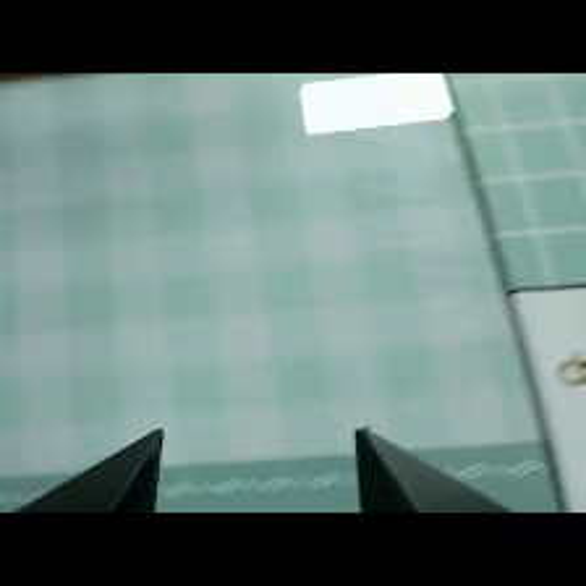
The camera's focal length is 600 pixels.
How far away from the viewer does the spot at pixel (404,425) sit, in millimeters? 455 mm, roughly.
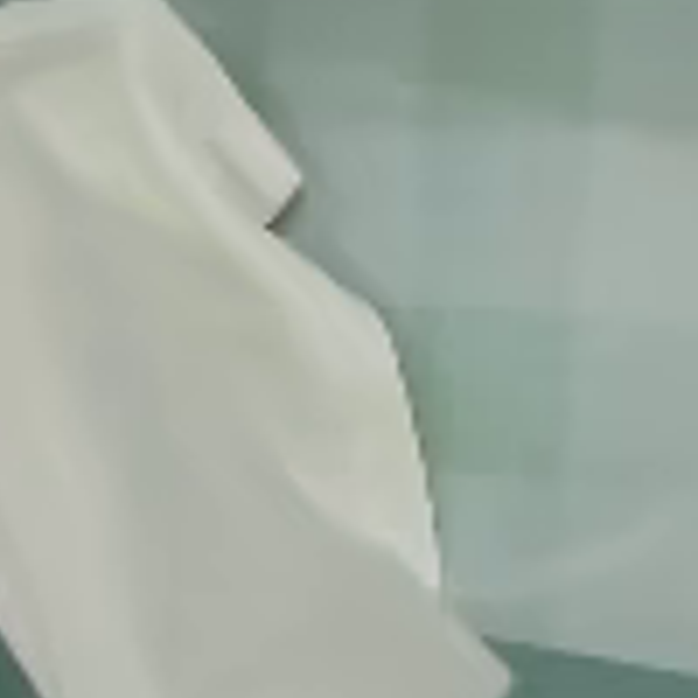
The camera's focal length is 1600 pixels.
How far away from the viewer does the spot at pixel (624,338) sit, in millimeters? 374 mm, roughly.
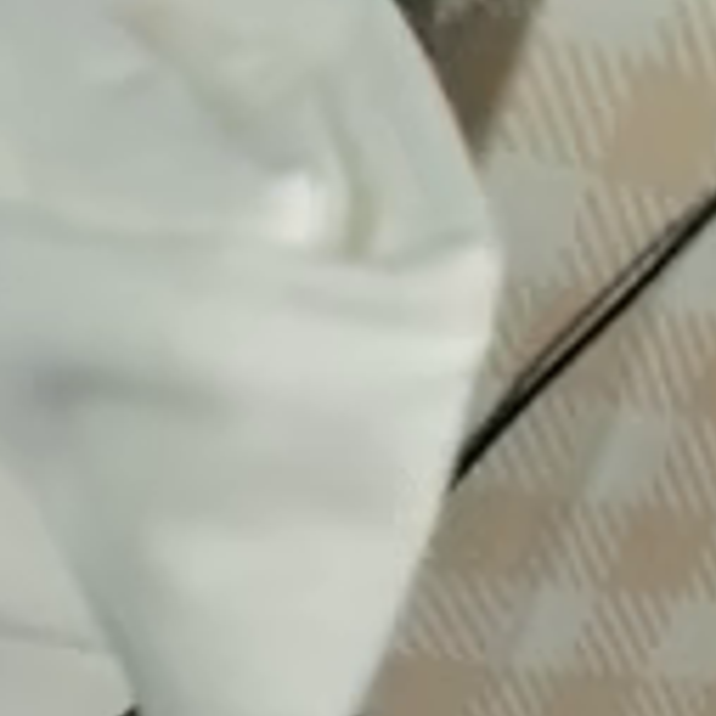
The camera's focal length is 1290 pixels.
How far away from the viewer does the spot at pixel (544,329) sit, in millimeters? 451 mm, roughly.
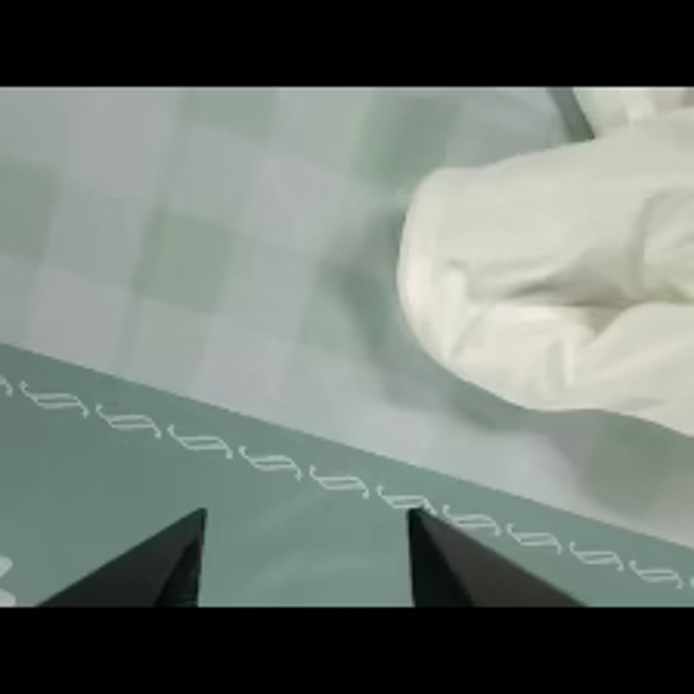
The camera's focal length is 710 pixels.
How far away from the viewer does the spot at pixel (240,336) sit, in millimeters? 343 mm, roughly.
